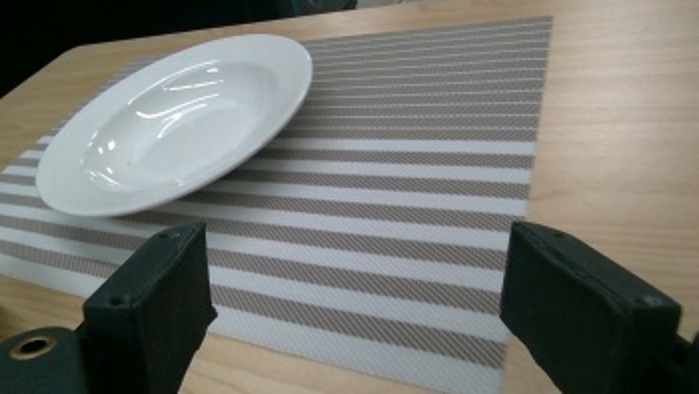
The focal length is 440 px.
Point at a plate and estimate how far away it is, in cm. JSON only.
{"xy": [192, 113], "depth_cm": 36.5}
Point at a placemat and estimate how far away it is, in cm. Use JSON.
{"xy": [360, 217], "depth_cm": 23.9}
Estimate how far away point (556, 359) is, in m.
0.077
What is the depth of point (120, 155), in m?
0.346
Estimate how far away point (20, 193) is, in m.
0.379
